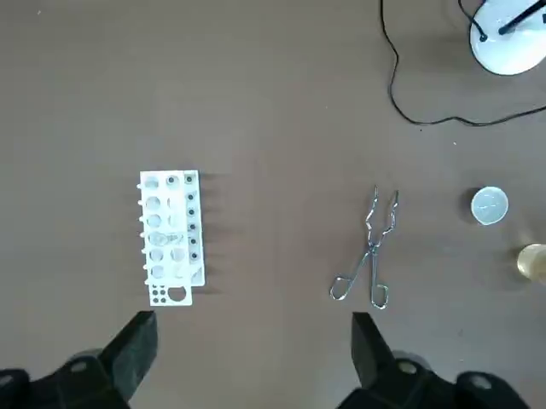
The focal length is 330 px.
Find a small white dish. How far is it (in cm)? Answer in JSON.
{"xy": [490, 200], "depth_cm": 58.6}
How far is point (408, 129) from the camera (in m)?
0.593
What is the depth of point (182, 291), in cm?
55.4
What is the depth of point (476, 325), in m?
0.637
